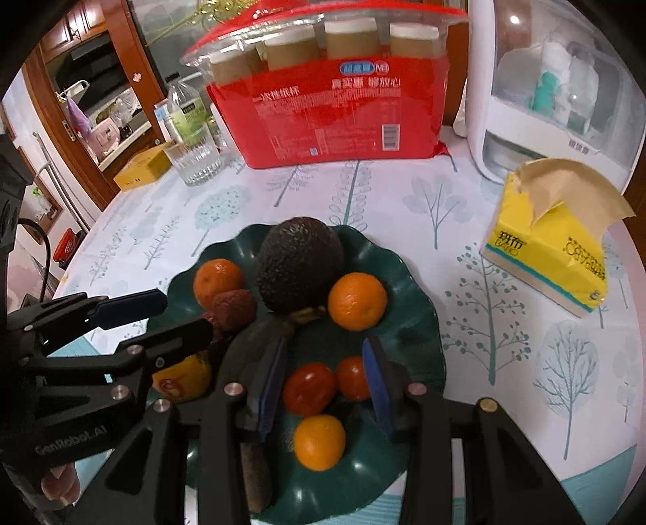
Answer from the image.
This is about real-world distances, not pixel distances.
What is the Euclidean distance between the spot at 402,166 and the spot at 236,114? That's roughly 22.0 centimeters.
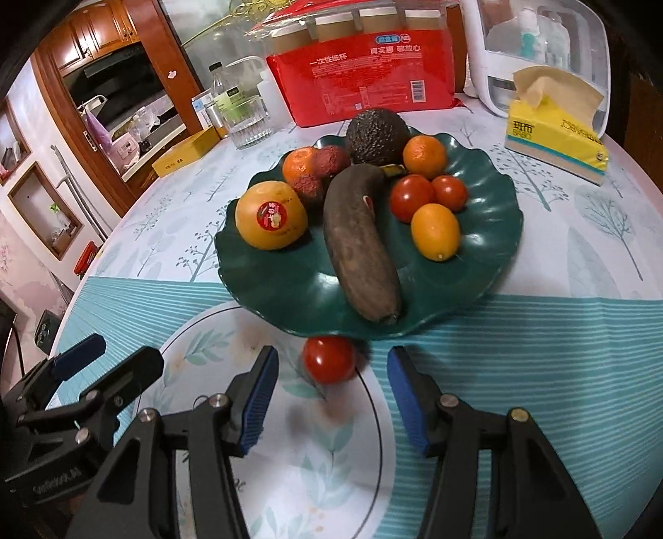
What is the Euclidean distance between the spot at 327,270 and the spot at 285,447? That's roughly 11.3 centimeters.
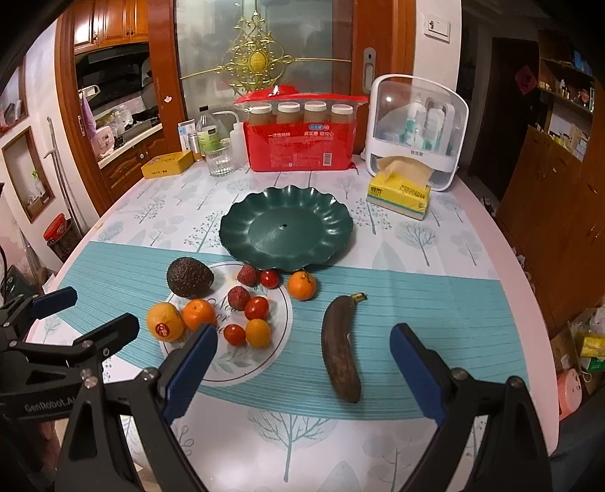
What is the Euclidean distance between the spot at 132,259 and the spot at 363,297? That's roughly 45.1 centimeters.
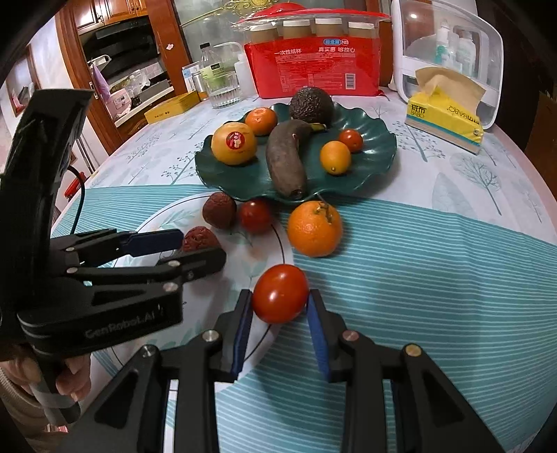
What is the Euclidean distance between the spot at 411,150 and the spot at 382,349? That's roughly 26.1 centimeters.
